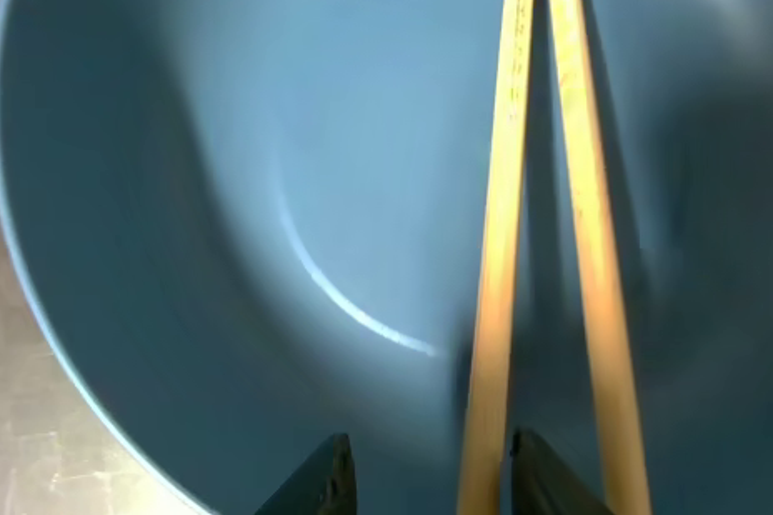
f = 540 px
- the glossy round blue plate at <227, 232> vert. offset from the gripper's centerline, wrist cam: 0.02 metres up
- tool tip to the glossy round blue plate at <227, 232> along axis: 0.07 metres
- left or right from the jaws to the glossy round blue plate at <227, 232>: left
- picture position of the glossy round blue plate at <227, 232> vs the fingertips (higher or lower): higher
